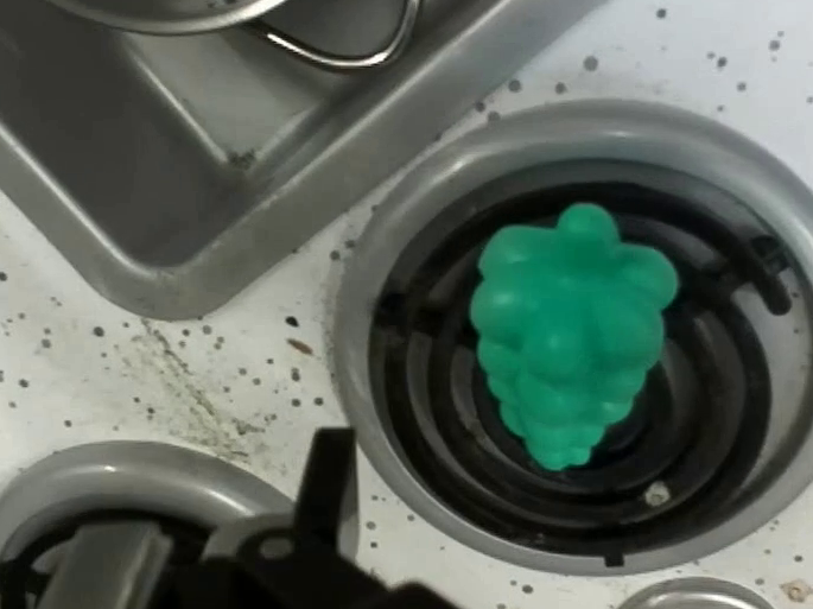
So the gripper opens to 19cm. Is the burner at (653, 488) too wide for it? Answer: nope
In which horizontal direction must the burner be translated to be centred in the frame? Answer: left
